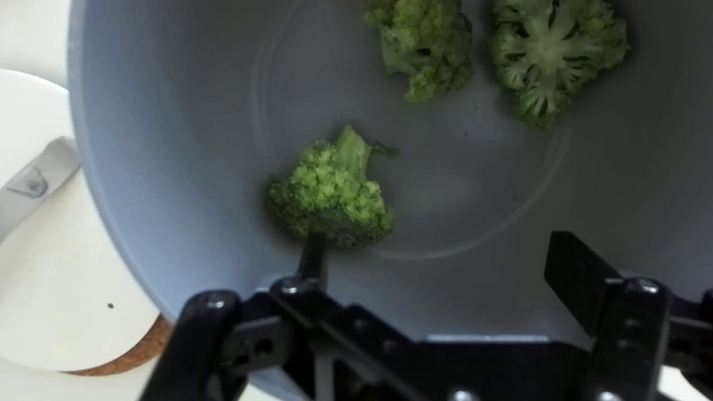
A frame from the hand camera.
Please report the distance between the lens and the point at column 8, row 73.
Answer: 0.234 metres.
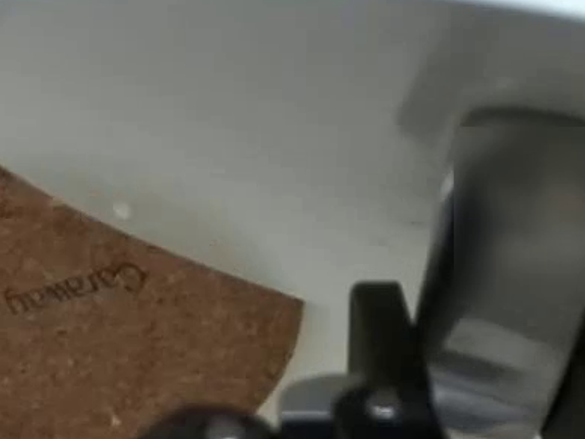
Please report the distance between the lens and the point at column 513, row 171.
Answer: 0.137 metres.
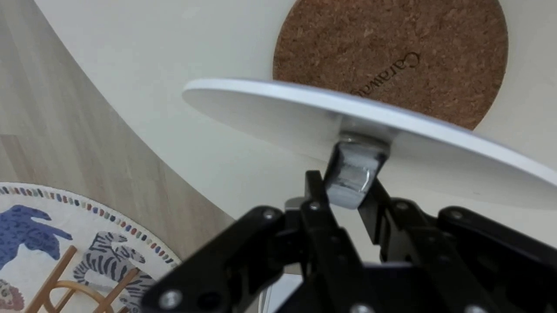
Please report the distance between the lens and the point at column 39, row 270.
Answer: 1.670 metres.
